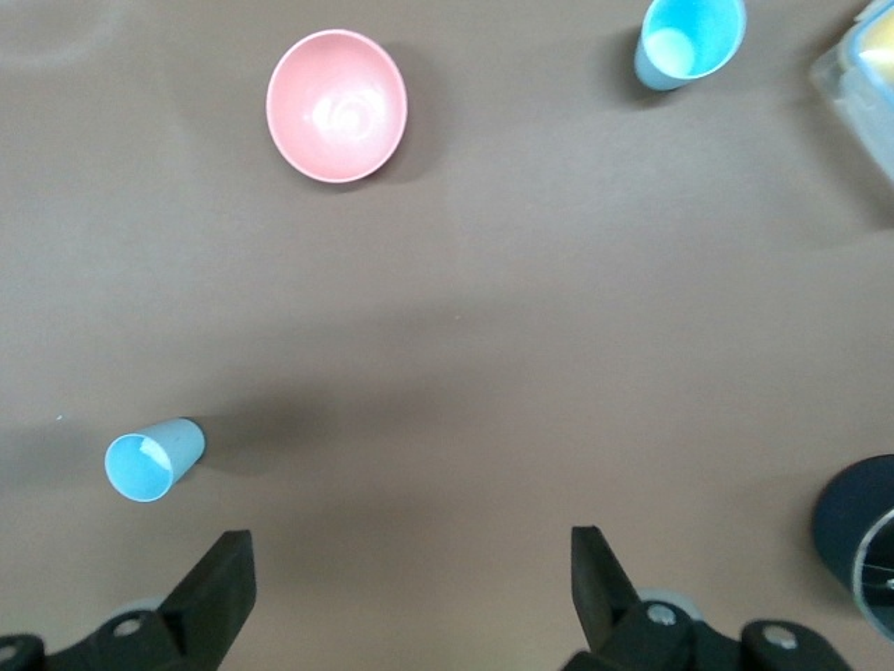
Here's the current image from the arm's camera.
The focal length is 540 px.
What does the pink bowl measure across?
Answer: 0.137 metres
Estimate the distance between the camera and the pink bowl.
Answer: 0.542 metres
